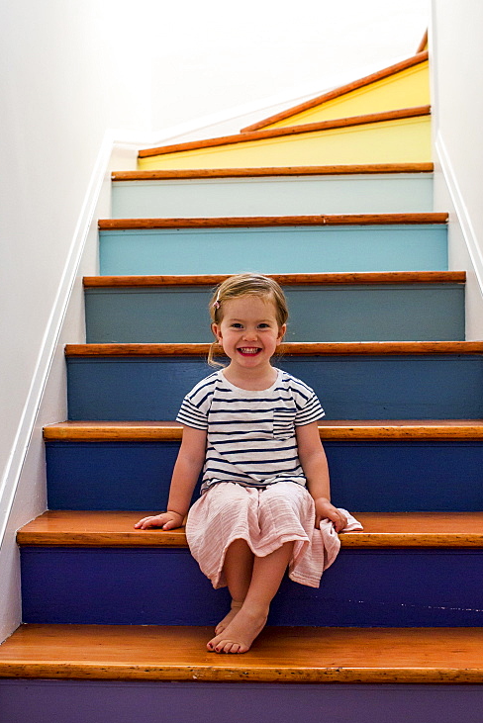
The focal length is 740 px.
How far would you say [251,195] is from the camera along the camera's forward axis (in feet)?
7.82

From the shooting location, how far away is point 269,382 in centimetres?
150

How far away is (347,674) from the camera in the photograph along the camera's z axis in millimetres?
1117

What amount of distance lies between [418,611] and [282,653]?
274 millimetres

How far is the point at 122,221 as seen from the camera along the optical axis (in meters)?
2.20

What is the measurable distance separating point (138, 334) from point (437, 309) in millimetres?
781

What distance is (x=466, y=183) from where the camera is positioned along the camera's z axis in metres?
1.94

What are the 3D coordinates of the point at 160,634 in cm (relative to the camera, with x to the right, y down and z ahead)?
(-14, 48, 130)

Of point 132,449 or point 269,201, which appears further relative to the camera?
point 269,201

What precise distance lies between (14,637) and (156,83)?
10.1ft

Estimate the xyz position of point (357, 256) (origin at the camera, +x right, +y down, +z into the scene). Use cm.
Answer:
(33, -30, 212)

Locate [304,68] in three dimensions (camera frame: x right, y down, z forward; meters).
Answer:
(0.31, -1.42, 3.70)

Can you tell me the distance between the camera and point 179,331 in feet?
6.35

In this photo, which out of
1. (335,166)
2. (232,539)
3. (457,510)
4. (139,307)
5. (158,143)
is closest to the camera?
(232,539)

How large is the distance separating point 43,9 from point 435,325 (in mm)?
1194

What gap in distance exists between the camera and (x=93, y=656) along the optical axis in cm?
120

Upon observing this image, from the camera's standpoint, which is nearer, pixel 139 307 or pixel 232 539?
pixel 232 539

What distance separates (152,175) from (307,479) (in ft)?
4.38

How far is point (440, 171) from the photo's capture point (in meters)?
2.21

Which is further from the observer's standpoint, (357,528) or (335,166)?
(335,166)

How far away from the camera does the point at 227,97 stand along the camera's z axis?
3.74 m

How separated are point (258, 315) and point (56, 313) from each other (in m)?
0.56

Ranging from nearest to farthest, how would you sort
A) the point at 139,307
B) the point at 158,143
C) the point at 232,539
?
1. the point at 232,539
2. the point at 139,307
3. the point at 158,143
